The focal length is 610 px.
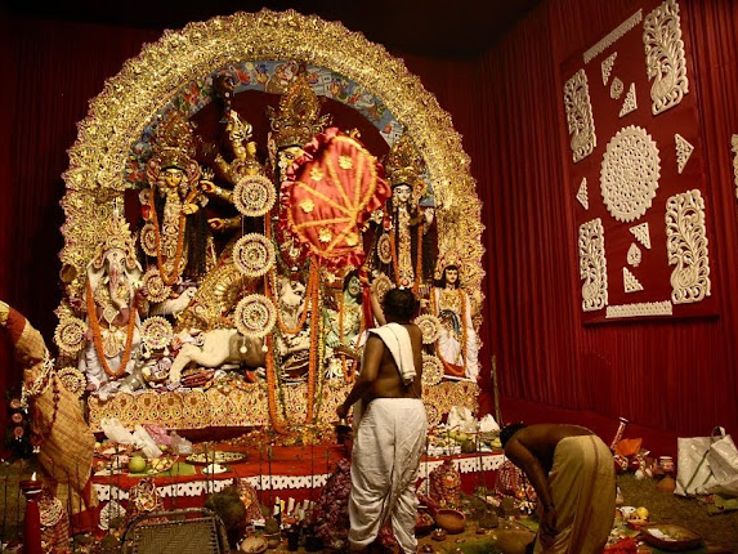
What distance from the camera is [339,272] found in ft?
20.2

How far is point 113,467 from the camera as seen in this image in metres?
4.27

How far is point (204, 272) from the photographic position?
5.89 meters

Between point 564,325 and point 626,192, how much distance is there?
1.51 metres

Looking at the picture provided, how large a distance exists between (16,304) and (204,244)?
186 centimetres

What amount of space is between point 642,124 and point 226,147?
388cm

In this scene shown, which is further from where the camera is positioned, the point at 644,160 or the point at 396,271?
the point at 396,271

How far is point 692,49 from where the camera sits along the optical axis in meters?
4.48

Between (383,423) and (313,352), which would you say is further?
(313,352)

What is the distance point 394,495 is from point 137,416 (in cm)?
282

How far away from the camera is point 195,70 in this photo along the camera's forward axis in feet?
18.8

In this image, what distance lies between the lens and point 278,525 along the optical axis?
3.69m

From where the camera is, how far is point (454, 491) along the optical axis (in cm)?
411

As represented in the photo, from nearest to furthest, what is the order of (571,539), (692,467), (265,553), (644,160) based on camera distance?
(571,539) → (265,553) → (692,467) → (644,160)

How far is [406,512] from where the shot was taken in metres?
3.19

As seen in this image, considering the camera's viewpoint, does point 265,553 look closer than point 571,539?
No

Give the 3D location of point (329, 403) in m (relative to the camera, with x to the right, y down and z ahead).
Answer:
(-0.36, 1.15, 5.51)

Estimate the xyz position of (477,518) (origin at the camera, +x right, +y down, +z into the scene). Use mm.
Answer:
(686, 1532, 3872)

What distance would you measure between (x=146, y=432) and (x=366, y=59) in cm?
409

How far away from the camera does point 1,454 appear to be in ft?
17.5

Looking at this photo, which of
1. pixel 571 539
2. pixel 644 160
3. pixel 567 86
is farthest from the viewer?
pixel 567 86

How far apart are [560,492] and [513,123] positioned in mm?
5105

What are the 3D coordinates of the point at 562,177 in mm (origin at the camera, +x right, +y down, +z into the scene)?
(1920, -993, 6077)
